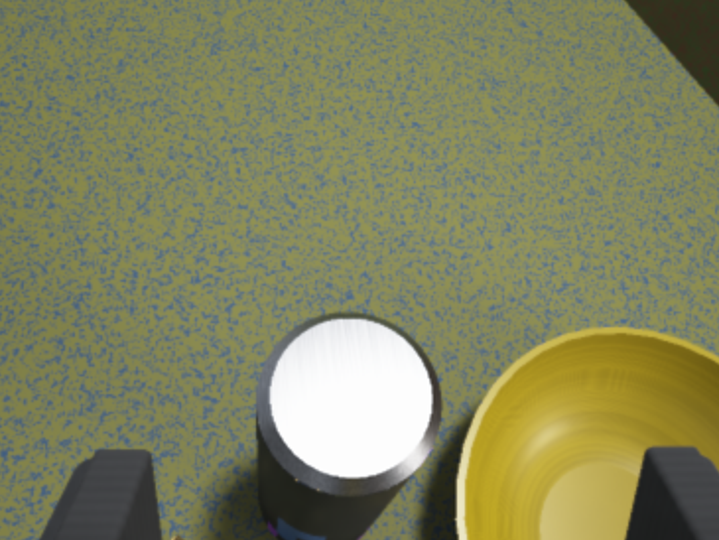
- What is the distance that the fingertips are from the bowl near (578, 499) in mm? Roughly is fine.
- around 226 millimeters
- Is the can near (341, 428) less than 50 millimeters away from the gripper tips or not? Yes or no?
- no
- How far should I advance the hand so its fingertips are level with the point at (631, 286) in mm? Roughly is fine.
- around 242 millimeters
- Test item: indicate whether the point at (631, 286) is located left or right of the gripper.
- right
